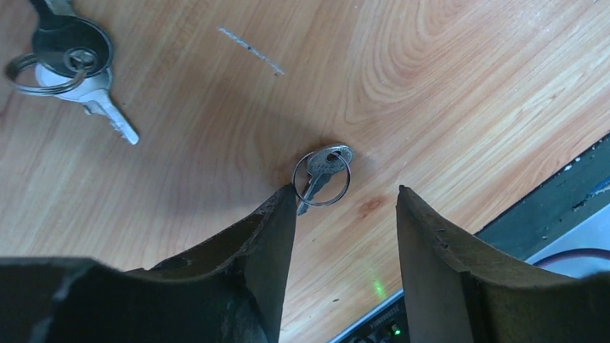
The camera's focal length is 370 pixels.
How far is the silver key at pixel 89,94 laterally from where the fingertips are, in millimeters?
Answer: It's 64 millimeters left.
